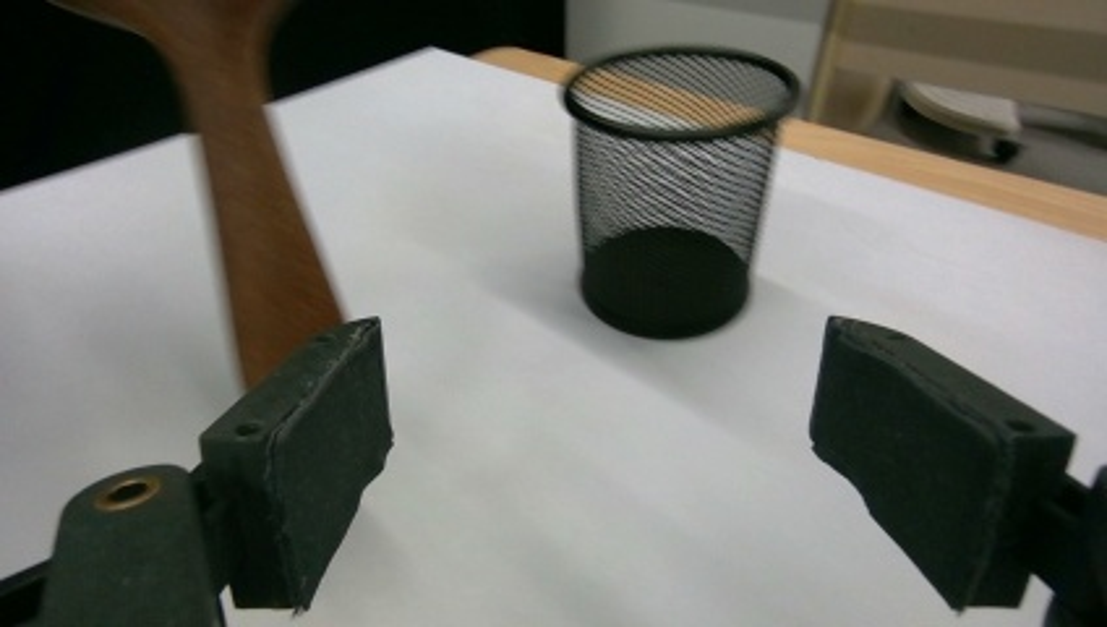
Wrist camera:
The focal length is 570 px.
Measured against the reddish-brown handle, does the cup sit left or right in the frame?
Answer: right
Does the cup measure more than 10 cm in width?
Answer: no
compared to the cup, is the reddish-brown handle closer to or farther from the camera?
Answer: closer
